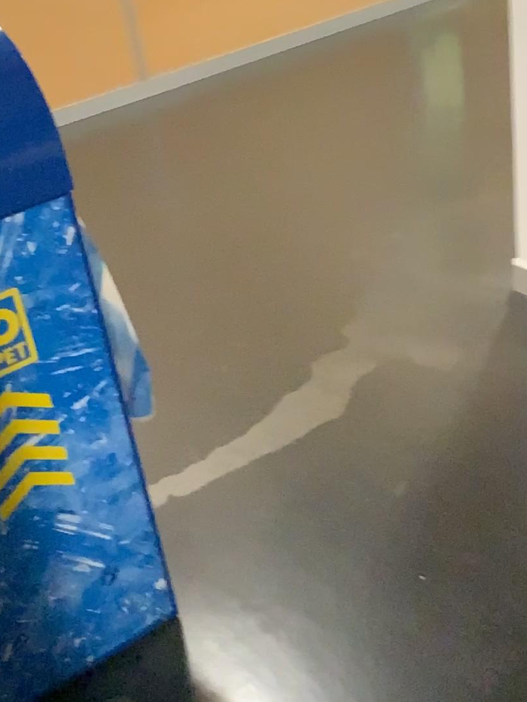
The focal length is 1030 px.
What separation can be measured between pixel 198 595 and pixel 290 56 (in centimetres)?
351

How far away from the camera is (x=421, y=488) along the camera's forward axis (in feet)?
6.95

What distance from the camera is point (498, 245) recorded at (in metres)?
2.98

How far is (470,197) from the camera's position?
3282 millimetres

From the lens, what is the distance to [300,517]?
6.88 feet

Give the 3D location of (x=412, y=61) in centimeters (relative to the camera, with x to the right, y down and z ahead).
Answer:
(67, -130, 456)

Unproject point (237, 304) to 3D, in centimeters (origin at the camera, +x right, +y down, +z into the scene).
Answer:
(-7, -13, 288)

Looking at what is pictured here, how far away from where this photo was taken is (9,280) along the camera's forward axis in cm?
150

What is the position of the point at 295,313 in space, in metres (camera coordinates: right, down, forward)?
(0.09, -0.10, 2.80)

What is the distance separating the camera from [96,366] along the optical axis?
5.47 ft

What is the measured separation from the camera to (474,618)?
1.81 meters

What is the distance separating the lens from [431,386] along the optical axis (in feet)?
7.95

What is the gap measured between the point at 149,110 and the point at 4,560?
3120 mm

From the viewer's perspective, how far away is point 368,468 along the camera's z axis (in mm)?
2197
